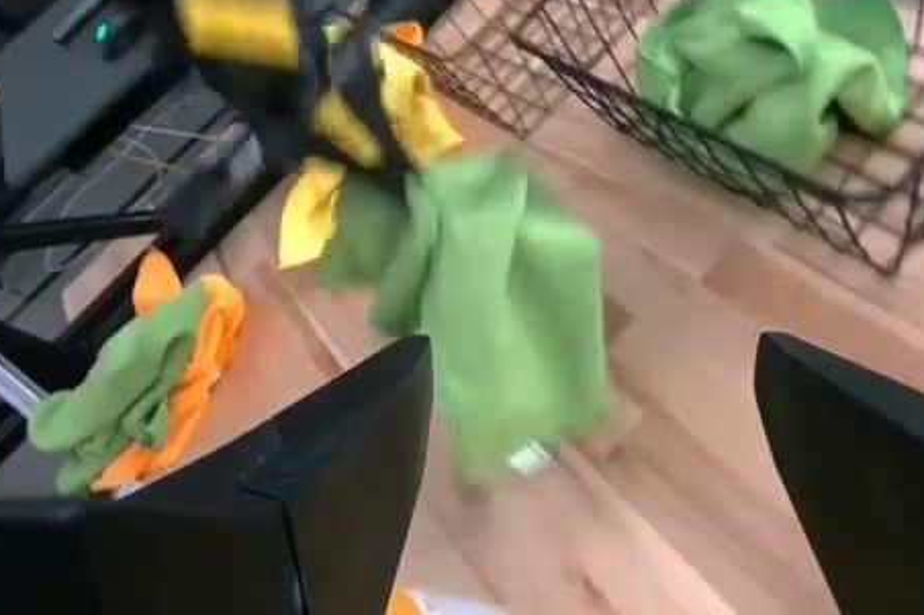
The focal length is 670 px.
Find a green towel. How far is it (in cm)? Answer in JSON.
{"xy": [107, 413], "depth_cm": 55.8}
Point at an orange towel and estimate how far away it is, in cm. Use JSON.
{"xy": [144, 460], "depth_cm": 57.0}
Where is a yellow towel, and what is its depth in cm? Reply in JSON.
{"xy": [430, 137], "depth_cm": 61.6}
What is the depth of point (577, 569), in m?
0.374
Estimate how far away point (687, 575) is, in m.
0.348
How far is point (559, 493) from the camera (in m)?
0.403
